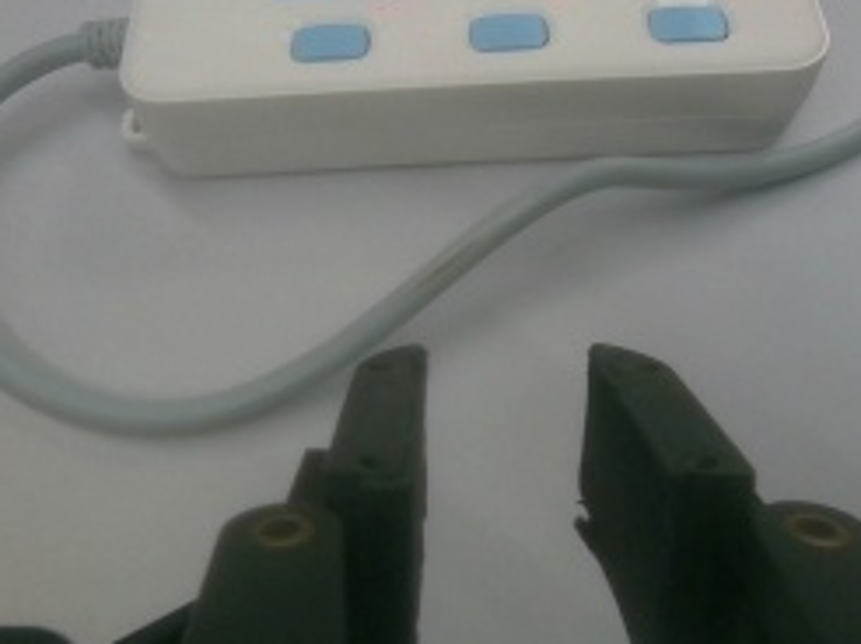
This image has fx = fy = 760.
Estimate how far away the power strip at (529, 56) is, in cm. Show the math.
Physical span ≈ 16.3 cm
Opposite edges: (124, 56), (820, 56)
Span in the image = 820 − 124 = 696 px
Distance from the camera = focal length × physical span ÷ span in the image = 760 × 16.3 ÷ 696 = 17.8 cm
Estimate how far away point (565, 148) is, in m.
0.19
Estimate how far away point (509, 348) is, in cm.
17.7
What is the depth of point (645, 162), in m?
0.18
